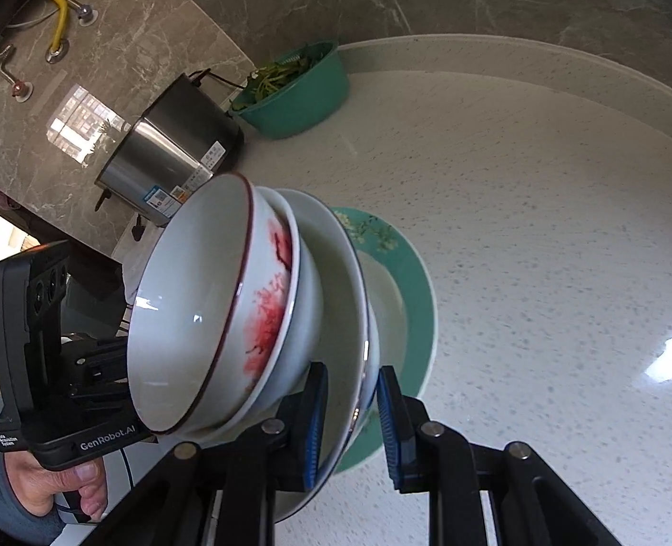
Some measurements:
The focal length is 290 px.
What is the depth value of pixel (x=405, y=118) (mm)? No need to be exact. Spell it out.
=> Three hundred five millimetres
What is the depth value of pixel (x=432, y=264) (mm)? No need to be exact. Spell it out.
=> Two hundred eleven millimetres
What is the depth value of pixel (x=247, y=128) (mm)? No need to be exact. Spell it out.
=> Five hundred twenty-four millimetres
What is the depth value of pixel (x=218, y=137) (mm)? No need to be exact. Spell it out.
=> Four hundred millimetres
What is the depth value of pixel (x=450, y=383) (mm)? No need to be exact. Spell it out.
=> One hundred sixty-eight millimetres
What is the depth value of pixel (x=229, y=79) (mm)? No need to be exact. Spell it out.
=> Five hundred sixty-one millimetres
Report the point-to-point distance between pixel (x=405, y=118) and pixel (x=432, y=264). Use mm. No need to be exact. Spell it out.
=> Two hundred millimetres
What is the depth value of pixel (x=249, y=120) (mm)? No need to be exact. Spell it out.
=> Three hundred seventy-eight millimetres
